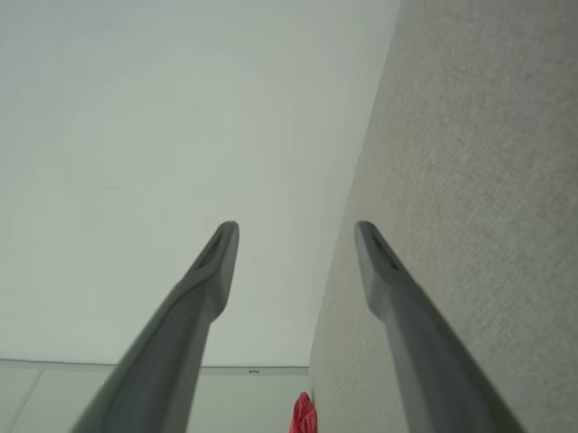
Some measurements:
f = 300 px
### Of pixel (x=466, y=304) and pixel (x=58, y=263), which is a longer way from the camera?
Pixel (x=58, y=263)

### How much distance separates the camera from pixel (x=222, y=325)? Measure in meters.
1.008m

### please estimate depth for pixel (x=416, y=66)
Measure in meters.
0.254m

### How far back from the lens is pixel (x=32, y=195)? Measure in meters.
0.692m

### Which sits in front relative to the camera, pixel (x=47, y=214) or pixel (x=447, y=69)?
Pixel (x=447, y=69)

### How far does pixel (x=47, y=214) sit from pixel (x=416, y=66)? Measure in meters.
0.868m

